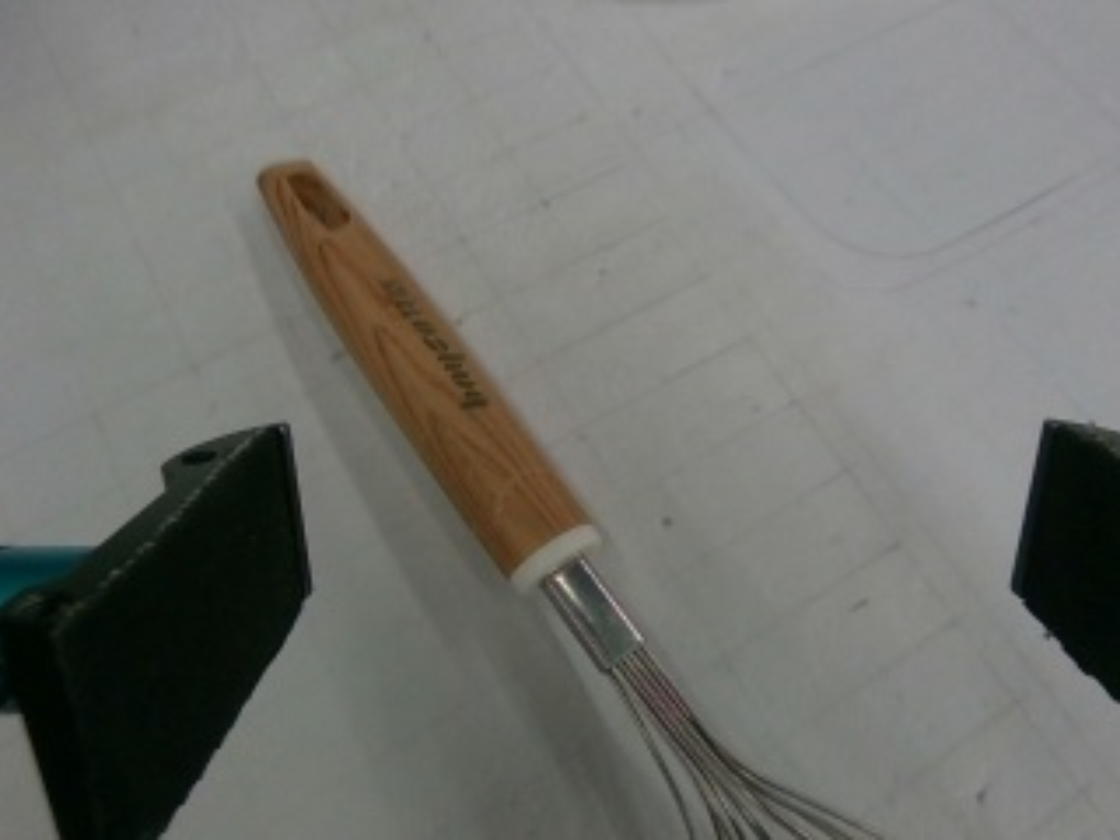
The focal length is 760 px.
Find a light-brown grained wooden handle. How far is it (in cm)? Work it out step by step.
Location: (467, 432)
Edge pixels: (380, 394), (457, 339)
Size in pixels = sqrt((457 - 380)**2 + (394 - 339)**2) = 95 px
Physical size ~ 1.9 cm
Depth = focal length * physical size / size in pixels = 760 * 1.9 / 95 = 15.2 cm
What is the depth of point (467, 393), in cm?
15.3
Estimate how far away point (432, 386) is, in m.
0.15
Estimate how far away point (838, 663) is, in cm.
15.6
